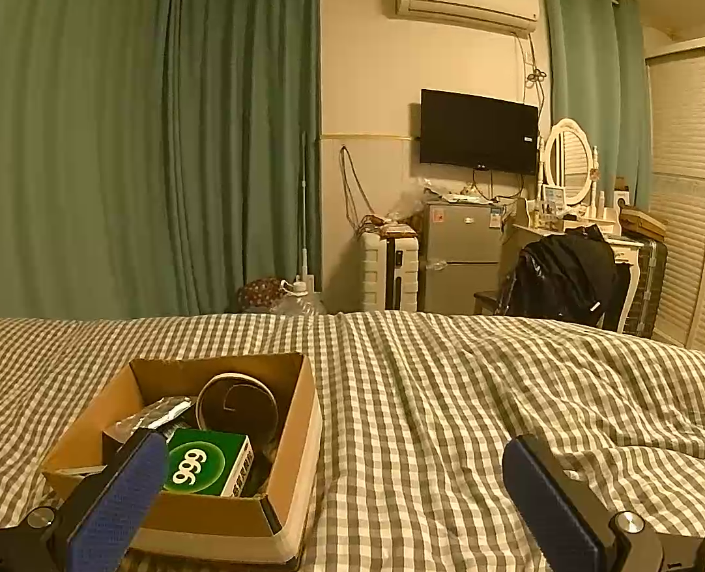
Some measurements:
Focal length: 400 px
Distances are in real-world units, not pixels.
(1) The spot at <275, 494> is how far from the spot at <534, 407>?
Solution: Approx. 0.34 m.
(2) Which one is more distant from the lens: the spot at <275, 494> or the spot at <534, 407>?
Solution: The spot at <534, 407>.
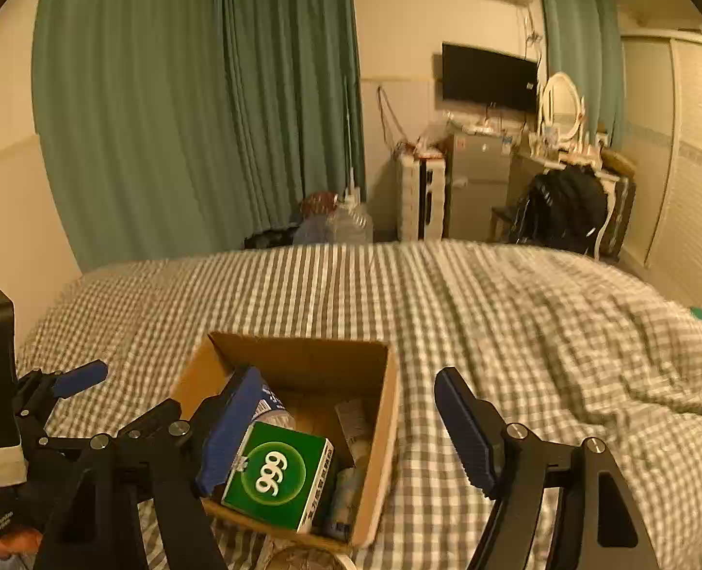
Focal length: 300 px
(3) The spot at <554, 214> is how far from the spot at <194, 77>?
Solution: Approx. 1.99 m.
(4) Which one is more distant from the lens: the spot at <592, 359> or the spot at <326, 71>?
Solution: The spot at <326, 71>.
